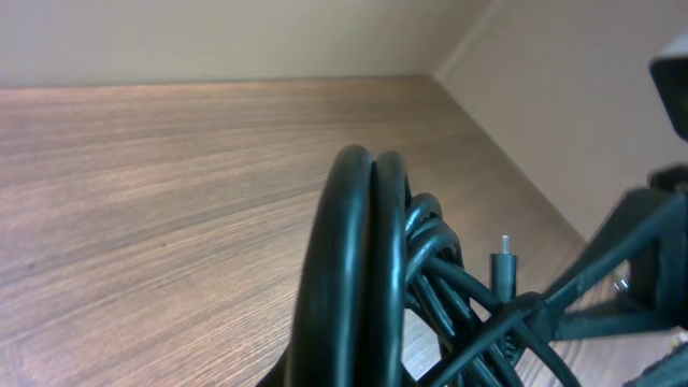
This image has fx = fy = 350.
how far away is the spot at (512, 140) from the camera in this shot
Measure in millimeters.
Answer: about 859 millimeters
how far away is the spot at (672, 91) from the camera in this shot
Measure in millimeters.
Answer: about 121 millimeters
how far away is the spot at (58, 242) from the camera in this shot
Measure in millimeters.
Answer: about 317 millimeters
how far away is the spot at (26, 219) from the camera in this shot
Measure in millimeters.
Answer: about 316 millimeters
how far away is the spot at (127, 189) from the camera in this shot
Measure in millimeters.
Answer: about 375 millimeters
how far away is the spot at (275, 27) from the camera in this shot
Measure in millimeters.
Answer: about 529 millimeters
